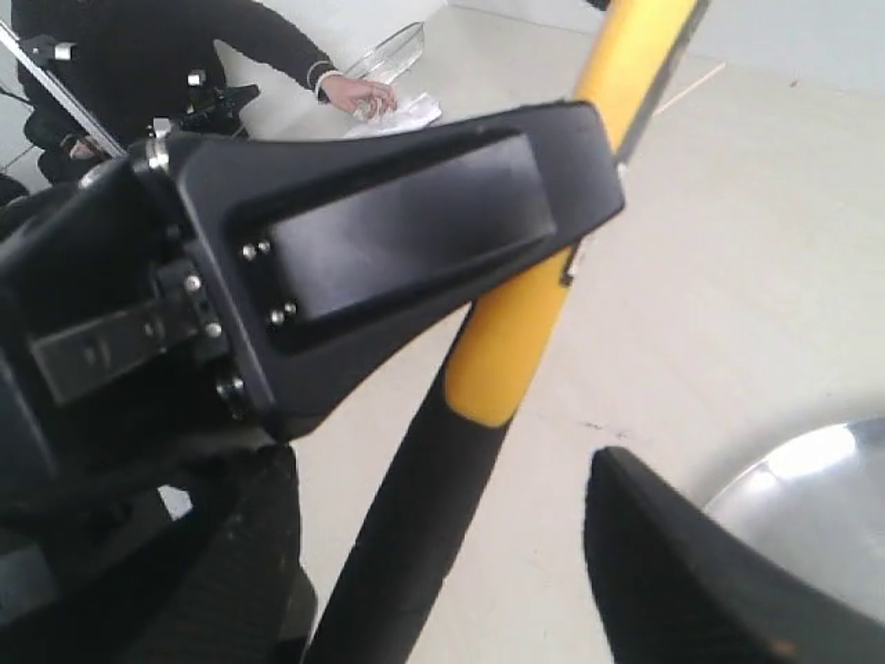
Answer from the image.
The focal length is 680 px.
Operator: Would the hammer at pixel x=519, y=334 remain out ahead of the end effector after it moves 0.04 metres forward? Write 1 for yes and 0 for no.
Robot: 0
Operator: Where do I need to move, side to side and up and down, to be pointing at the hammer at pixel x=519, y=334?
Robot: Right by 0.014 metres, then up by 0.023 metres.
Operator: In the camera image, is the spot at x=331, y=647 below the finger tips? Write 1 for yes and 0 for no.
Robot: 1.
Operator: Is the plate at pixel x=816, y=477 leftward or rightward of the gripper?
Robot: Right.
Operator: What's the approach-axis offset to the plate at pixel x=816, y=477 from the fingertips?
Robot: 0.215 metres.
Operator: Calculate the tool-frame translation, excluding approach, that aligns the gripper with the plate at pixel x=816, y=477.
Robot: Right by 0.206 metres, then down by 0.146 metres.
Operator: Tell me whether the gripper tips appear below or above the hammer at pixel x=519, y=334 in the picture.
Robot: Below.
